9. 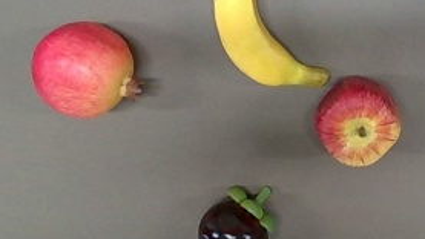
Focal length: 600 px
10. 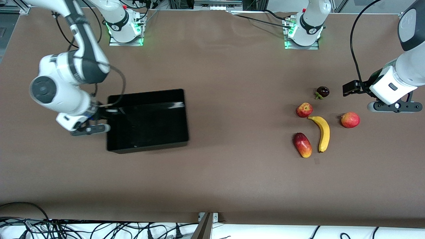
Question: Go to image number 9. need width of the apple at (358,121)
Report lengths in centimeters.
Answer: about 6.6 cm

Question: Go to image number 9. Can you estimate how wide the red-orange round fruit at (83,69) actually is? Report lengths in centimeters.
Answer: about 7.9 cm

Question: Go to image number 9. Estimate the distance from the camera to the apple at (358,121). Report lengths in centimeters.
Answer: about 46.3 cm

